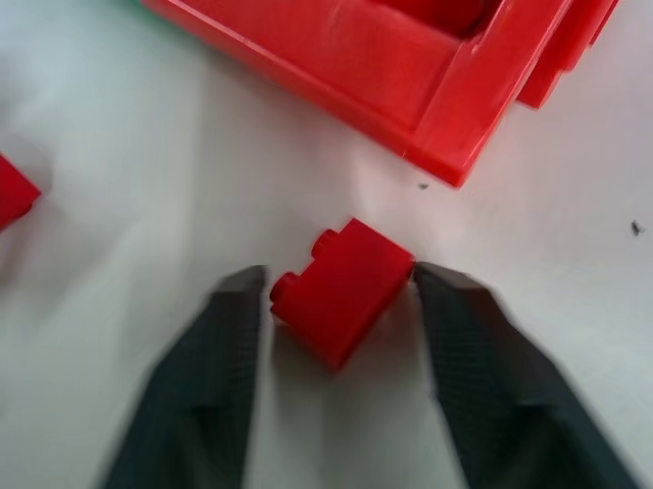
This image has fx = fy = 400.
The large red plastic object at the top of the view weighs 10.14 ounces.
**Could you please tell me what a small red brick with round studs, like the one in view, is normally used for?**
Building toy models

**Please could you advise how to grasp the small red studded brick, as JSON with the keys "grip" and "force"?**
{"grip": "pinch it by two opposite sides", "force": "gentle but firm"}

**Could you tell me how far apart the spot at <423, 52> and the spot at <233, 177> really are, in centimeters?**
7.4 cm

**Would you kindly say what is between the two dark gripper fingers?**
A small red studded brick is between the two dark gripper fingers.

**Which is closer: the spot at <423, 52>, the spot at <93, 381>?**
the spot at <423, 52>

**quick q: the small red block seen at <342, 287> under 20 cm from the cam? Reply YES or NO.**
YES

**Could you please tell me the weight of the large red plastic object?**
10.14 ounces

